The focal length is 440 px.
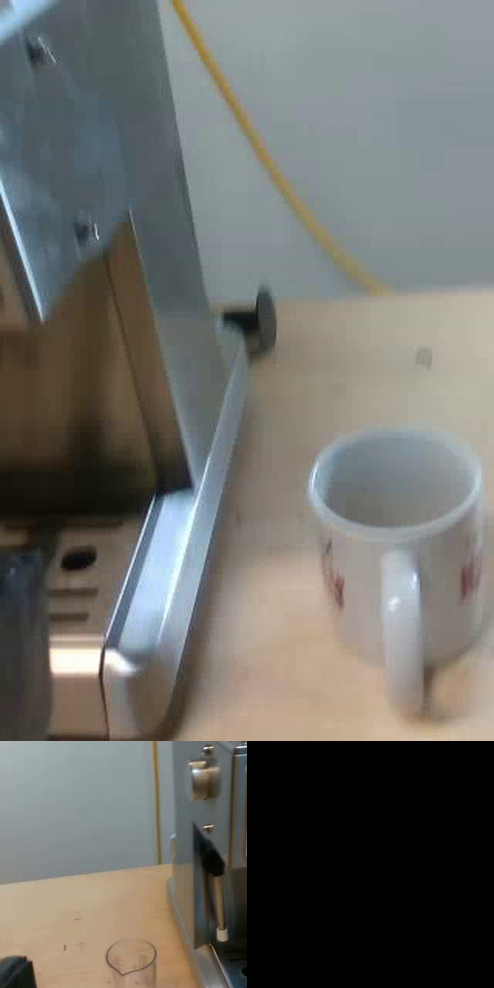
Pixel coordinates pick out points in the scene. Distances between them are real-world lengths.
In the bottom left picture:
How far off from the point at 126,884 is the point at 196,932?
0.874 feet

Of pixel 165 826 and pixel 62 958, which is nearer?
pixel 62 958

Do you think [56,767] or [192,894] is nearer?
[192,894]

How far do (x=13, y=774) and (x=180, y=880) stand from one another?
0.754m

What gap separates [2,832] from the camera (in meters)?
1.258

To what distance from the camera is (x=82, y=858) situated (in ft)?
4.318

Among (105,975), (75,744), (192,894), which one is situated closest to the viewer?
(192,894)

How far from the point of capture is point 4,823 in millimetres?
1248

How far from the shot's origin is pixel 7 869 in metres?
1.314

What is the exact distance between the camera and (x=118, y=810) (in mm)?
1258

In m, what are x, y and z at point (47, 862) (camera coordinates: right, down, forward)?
(-0.223, -0.004, 1.313)

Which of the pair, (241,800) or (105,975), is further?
(105,975)

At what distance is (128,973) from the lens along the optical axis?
0.418m

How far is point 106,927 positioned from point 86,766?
25.40 inches

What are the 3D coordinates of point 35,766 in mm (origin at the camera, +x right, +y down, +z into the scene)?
(-228, -256, 1184)

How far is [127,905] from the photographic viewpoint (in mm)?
713

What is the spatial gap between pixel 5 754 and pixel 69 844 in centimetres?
29.3

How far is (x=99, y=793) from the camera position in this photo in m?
1.231

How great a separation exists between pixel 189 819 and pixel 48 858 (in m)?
0.872

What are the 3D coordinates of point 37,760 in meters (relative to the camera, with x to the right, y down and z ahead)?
(-0.221, -0.271, 1.177)

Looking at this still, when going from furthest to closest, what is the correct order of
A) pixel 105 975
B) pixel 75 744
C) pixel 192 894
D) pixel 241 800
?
pixel 75 744 → pixel 105 975 → pixel 192 894 → pixel 241 800

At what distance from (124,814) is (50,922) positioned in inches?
24.91

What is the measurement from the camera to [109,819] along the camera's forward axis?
4.156 feet
